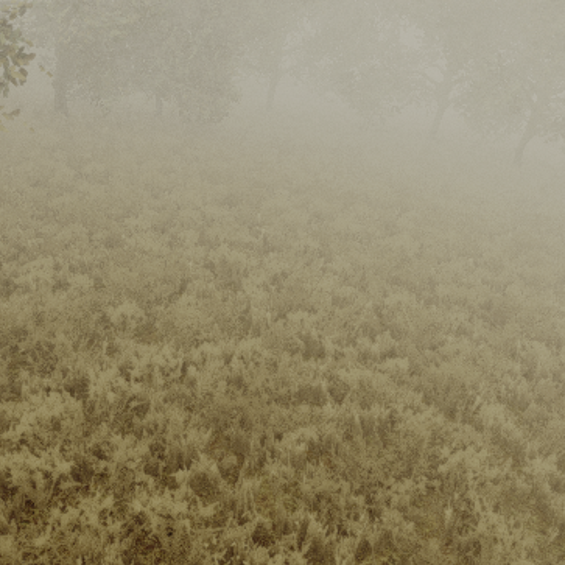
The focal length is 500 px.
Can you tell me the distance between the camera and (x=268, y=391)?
5.67 m

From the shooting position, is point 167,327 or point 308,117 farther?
point 308,117

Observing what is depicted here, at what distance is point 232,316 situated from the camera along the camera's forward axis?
6978mm

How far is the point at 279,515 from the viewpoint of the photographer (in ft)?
14.5

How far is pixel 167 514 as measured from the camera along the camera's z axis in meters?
4.02

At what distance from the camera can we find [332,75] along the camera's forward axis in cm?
3011

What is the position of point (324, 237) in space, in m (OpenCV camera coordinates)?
(0.88, -0.97, 10.30)

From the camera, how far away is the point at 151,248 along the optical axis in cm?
907

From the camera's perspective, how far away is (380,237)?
11.5 meters

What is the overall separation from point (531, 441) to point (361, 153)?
16.5m

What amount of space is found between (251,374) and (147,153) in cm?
1144

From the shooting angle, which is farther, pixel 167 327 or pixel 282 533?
pixel 167 327

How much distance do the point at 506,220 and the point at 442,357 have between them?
326 inches

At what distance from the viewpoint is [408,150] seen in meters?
22.0

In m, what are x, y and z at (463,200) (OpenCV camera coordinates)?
(5.68, -2.63, 15.35)

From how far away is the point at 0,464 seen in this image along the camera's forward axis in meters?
4.24

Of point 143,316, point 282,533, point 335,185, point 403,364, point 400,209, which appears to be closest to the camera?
point 282,533

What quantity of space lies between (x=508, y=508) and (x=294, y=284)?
4.59 meters

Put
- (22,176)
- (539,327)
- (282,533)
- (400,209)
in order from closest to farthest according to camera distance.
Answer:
1. (282,533)
2. (539,327)
3. (22,176)
4. (400,209)

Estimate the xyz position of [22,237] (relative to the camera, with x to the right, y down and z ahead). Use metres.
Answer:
(-4.65, -0.84, 9.04)

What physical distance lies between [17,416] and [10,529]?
3.65 feet

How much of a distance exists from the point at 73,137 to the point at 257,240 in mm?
9493
